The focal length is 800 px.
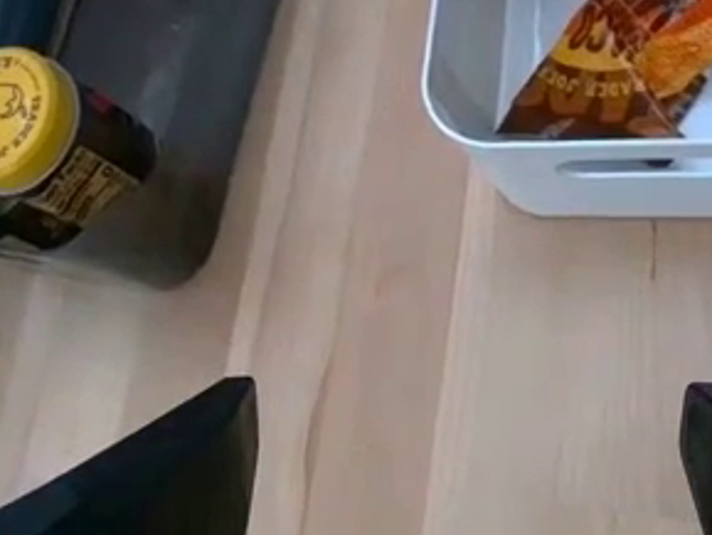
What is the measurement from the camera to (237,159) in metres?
0.37

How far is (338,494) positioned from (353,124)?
0.16 m

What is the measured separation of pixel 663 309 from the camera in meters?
0.28

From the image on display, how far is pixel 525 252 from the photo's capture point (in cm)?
30.9

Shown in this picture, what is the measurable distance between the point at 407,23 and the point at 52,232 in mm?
177

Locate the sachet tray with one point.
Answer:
(666, 173)

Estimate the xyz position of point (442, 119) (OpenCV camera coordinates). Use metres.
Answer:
(0.027, -0.045, 0.245)

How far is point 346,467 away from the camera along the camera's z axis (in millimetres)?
310

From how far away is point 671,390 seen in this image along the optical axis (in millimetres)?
277

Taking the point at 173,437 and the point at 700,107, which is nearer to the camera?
the point at 173,437

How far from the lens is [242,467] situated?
0.320 feet

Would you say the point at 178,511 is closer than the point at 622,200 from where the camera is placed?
Yes

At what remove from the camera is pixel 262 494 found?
0.32 meters

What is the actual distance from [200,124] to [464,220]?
11.7cm

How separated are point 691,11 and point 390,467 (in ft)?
0.66

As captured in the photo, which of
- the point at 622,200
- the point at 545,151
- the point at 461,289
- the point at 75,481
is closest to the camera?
the point at 75,481

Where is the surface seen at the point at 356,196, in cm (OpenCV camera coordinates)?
(0.0, -3.0, 34.2)

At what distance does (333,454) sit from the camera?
1.027 feet
